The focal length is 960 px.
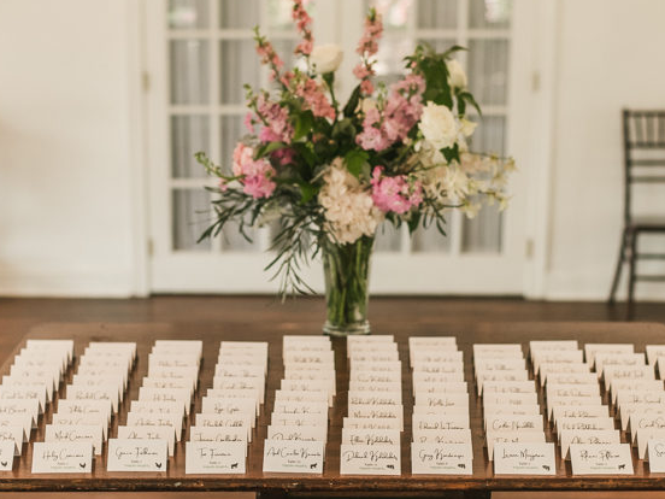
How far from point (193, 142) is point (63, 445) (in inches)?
149

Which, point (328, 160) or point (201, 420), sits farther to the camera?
point (328, 160)

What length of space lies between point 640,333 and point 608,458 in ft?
2.59

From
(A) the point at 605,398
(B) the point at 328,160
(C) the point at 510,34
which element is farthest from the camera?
(C) the point at 510,34

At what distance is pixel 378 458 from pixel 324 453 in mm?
92

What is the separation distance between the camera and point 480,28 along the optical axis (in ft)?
16.2

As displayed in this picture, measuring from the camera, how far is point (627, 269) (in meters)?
5.08

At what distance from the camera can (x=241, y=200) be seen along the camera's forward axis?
1.96m

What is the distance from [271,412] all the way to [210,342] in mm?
467

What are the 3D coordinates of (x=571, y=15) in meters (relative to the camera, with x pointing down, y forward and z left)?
(-1.20, 4.88, -1.22)

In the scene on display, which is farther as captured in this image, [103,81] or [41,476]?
[103,81]

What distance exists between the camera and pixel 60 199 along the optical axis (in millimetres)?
5155

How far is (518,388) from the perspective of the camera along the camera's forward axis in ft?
5.32

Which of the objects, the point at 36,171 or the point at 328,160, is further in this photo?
the point at 36,171

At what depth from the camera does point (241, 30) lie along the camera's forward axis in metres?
4.98

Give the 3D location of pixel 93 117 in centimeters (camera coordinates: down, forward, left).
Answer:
(-69, 509, 125)

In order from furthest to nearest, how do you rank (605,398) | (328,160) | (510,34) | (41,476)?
(510,34) → (328,160) → (605,398) → (41,476)

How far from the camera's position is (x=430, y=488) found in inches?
53.1

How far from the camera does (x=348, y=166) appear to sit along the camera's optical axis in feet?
6.00

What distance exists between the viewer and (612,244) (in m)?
5.03

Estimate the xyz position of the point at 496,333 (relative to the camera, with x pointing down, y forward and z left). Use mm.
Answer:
(181, 2057, -356)

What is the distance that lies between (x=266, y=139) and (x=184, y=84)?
129 inches

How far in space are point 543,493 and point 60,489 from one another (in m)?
1.77
